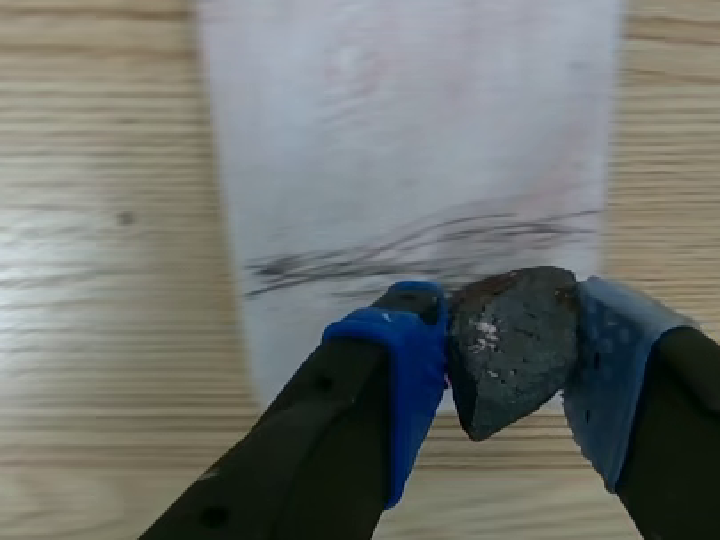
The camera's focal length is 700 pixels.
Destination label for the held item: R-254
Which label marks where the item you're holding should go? Label R-254
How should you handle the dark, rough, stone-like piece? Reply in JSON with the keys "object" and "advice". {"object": "dark rough stone-like piece", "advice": "Hold it with a firm, steady grip, since its faces are uneven, and set it down gently so it does not chip or scratch the surface."}
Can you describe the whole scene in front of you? I'm looking down at a light wood-grain surface with a pale, flat rectangular piece lying on it. The pale piece has dark streaks across it. In front of it, my blue-tipped fingers are holding a dark, angular, stone-like lump.
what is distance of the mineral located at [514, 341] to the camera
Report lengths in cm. 12.4 cm.
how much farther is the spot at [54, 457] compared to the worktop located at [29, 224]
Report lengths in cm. 2.2 cm.
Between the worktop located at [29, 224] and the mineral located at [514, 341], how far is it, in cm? 9.1 cm.
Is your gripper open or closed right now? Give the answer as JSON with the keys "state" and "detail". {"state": "closed on an object", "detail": "The two fingers are pressed against either side of an object, so they are not fully shut together."}
